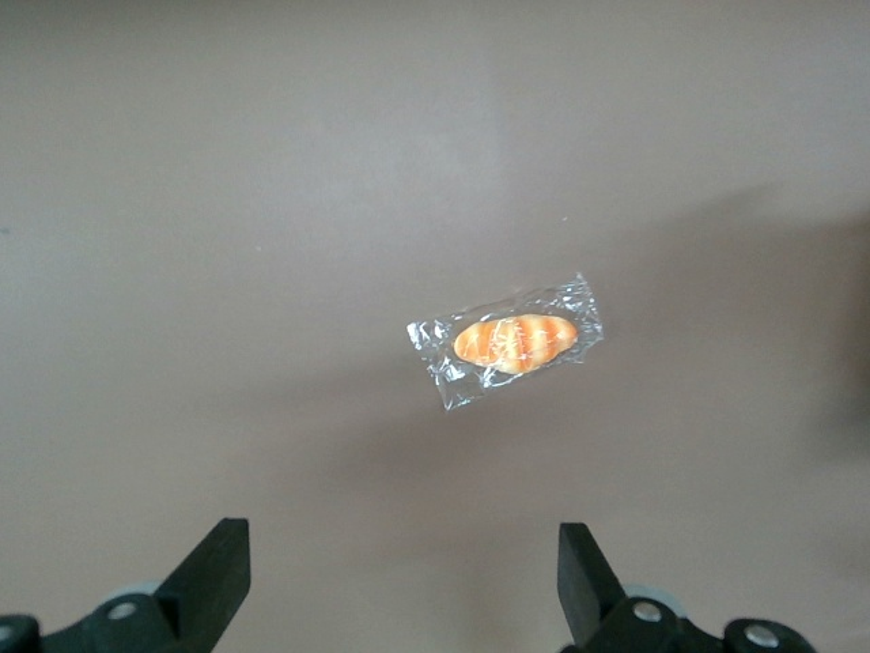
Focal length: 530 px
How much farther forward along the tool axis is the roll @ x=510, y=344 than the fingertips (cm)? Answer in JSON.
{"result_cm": 41.7}
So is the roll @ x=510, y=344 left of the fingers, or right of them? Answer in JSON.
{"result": "right"}
